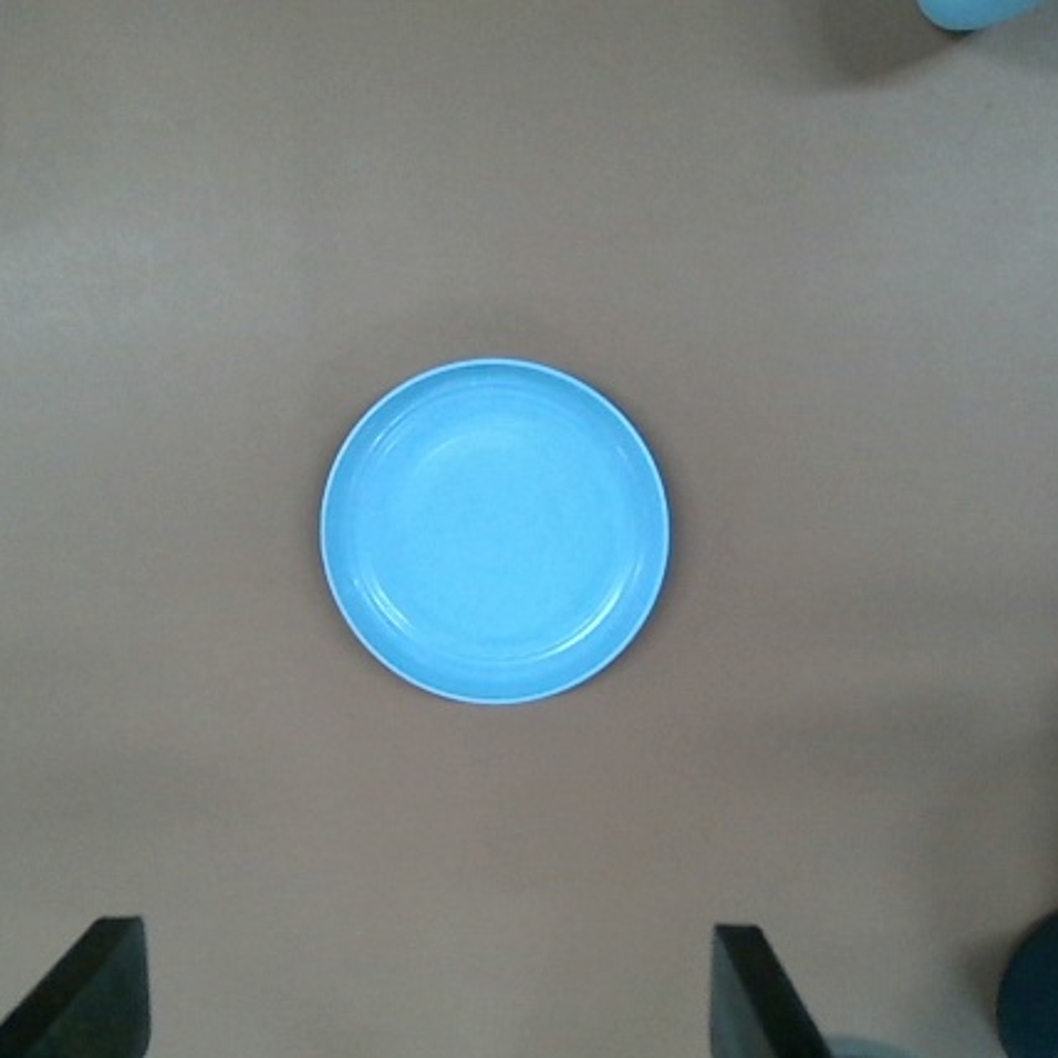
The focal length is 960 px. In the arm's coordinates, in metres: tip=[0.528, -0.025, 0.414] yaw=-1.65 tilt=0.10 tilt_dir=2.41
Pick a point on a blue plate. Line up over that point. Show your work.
Blue plate: at (491, 519)
Going straight down, the gripper lands at: (518, 563)
Gap right in the picture ≈ -0.016 m
Gap up in the picture ≈ 0.027 m
Picture right, in the arm's axes = (cos(yaw), sin(yaw)) = (cos(-1.65), sin(-1.65)) = (-0.079, -0.997)
Picture up, in the arm's axes = (-sin(yaw), cos(yaw)) = (0.997, -0.079)
Move = gap right × picture right + gap up × picture up = -0.016 × (-0.079, -0.997) + 0.027 × (0.997, -0.079) = (0.028, 0.014) m
Target = tip + move = (0.528, -0.025) + (0.028, 0.014) = (0.556, -0.011) m
Length of the move = √(0.028² + 0.014²) = 0.031 m
Already lined up (within 0.02 m)? 0.031 ≥ 0.02, so no
